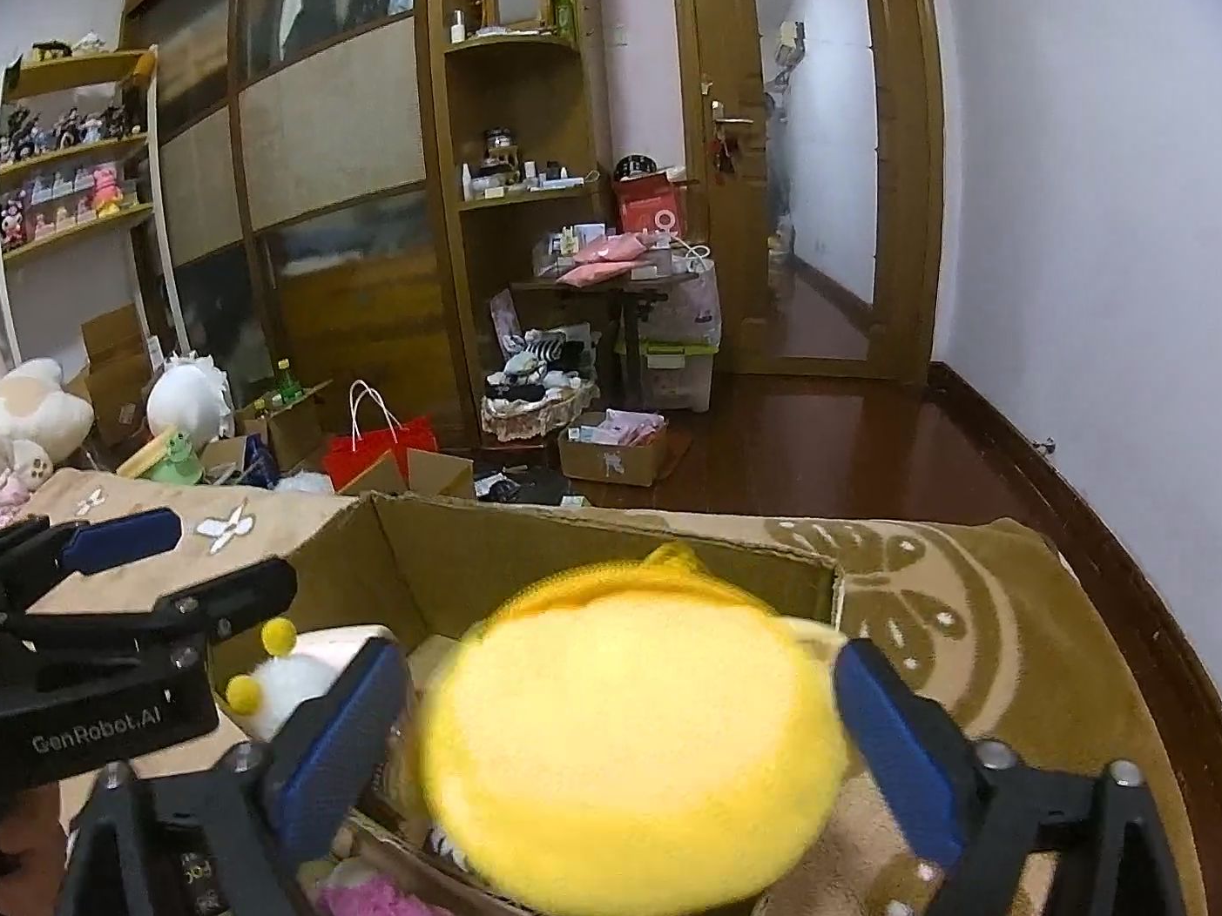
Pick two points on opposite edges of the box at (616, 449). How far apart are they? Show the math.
Actual size ~ 26.0 cm
Edge pixels: (558, 442), (667, 455)
Apparent size = sqrt((667 - 558)**2 + (455 - 442)**2) = 110 px
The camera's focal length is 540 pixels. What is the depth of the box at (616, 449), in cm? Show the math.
Distance from the camera = focal length * actual size / apparent size = 540 * 26.0 / 110 = 127.6 cm
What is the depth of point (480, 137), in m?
1.189
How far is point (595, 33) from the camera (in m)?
1.175
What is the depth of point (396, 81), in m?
0.967
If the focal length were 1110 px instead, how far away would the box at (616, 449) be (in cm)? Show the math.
Distance from the camera = focal length * actual size / apparent size = 1110 * 26.0 / 110 = 262.4 cm
